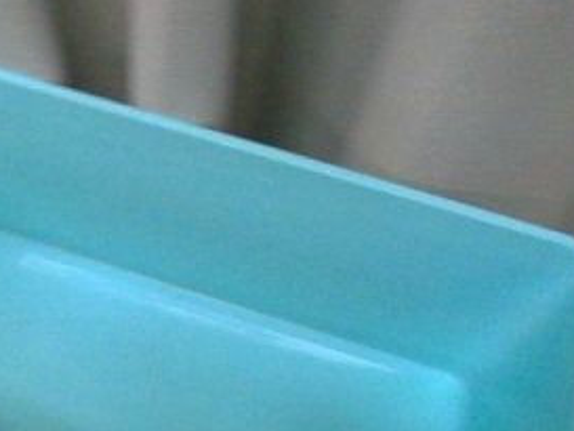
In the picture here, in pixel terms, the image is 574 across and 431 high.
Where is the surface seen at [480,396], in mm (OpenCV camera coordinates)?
(78, 75, 351)

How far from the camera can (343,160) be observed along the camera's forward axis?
0.32 m

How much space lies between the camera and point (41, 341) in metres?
0.35

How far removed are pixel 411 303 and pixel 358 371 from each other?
46 millimetres

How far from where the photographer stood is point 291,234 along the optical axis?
1.061 ft

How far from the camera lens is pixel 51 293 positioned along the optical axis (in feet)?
1.19

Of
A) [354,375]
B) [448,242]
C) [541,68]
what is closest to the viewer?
[541,68]

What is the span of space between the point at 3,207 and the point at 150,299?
7.6cm

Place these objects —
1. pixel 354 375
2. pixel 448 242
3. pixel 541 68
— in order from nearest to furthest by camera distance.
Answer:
1. pixel 541 68
2. pixel 448 242
3. pixel 354 375

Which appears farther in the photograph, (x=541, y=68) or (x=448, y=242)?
(x=448, y=242)

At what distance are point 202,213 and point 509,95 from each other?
115mm

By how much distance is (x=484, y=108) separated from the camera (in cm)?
29.7

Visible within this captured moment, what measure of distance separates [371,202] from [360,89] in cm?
4.1

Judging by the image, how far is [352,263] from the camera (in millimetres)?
331

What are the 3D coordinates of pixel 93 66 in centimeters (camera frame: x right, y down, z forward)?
(-7.3, -5.6, 31.5)

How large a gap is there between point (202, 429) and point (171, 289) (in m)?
0.07

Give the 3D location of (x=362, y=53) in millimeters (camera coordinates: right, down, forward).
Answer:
(22, -50, 273)

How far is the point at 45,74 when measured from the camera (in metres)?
0.30

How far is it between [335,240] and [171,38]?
3.78 inches

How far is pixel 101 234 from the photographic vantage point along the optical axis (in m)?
0.35

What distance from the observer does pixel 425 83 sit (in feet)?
0.93
